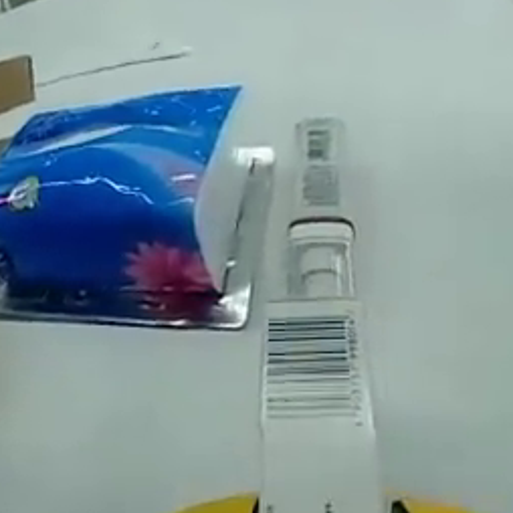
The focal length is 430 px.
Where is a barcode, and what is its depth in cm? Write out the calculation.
Location: (314, 372)
Endpoints: (313, 316), (313, 415)
Size in the image = 415 - 316 = 99 px
Actual size ≈ 2.4 cm
Distance = focal length × actual size / size in the image = 430 × 2.4 / 99 = 10.4 cm
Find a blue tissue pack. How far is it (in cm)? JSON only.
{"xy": [104, 200], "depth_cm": 14.8}
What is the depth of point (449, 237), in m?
0.21
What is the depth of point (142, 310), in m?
0.18
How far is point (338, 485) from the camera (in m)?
0.09
